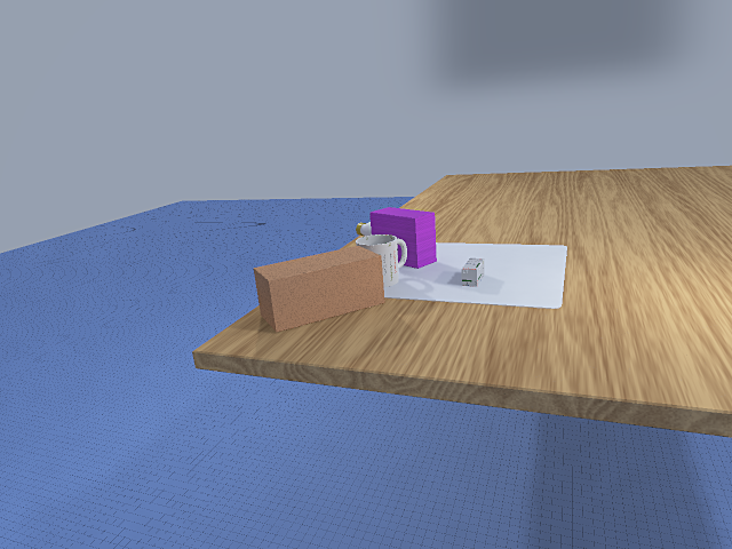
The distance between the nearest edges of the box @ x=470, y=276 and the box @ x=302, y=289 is 14.0 centimeters.
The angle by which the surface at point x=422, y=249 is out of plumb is 0 deg.
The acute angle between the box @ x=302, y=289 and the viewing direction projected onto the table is 64 deg.
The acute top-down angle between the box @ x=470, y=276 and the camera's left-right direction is 66 deg.
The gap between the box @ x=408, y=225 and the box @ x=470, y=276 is 9.9 centimeters.
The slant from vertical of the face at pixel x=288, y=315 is 0 deg.
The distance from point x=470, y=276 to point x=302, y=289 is 28.5 centimeters.
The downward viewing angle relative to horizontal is 18 deg.
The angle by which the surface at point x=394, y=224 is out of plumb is 0 deg.
